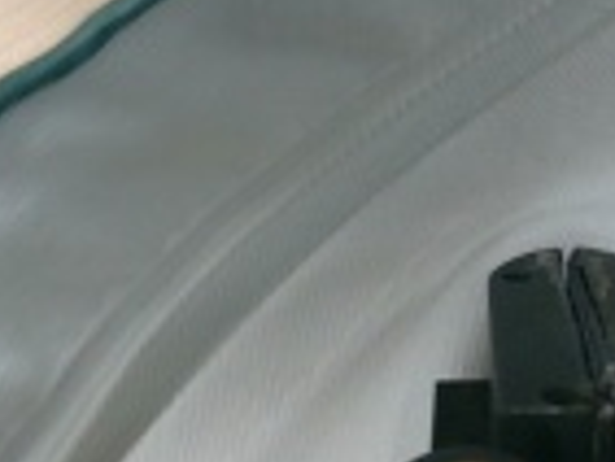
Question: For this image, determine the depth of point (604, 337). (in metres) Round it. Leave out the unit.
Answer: 0.09

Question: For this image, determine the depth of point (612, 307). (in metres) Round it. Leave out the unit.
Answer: 0.09

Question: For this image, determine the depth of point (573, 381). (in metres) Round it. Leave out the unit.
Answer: 0.08

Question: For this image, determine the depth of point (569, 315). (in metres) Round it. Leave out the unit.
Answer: 0.09

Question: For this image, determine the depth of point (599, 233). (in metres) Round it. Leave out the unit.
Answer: 0.13

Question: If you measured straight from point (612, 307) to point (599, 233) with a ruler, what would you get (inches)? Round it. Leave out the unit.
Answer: 2

